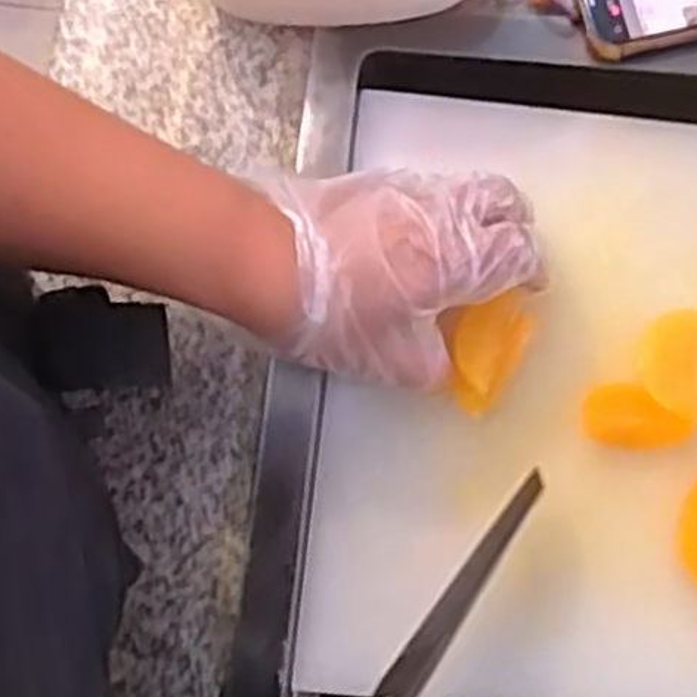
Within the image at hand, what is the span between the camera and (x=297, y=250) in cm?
38.6

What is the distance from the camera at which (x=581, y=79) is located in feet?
1.533

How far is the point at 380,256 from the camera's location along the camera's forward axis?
0.388m

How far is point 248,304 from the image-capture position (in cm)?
38.9

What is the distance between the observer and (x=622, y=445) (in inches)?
18.01

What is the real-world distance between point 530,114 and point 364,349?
16.1cm

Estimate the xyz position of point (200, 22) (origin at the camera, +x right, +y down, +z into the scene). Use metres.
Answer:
(-0.075, -0.164, 0.504)

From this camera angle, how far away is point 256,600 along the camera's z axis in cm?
45.8

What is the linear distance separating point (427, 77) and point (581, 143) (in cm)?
8.2

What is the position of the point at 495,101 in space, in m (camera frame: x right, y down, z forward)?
(0.072, -0.122, 0.486)

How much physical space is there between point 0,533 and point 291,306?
0.144m

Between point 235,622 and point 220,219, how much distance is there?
182 mm

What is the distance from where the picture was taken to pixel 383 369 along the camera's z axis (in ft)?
1.367

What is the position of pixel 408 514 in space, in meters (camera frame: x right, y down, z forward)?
(0.028, 0.073, 0.469)

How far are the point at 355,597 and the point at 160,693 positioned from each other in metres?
0.089

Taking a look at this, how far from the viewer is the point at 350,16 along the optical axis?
1.586 feet

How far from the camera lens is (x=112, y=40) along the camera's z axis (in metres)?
0.507

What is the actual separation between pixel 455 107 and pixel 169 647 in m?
0.276
